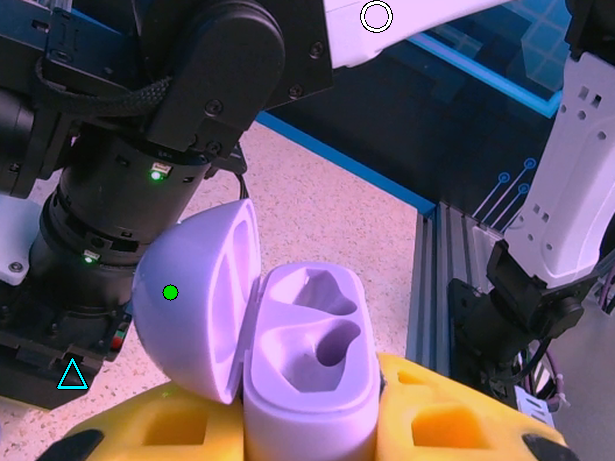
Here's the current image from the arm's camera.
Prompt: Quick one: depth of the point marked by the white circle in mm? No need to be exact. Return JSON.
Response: {"answer_mm": 169}

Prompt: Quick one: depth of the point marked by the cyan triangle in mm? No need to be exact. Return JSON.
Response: {"answer_mm": 239}

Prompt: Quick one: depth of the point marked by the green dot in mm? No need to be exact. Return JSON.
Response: {"answer_mm": 64}

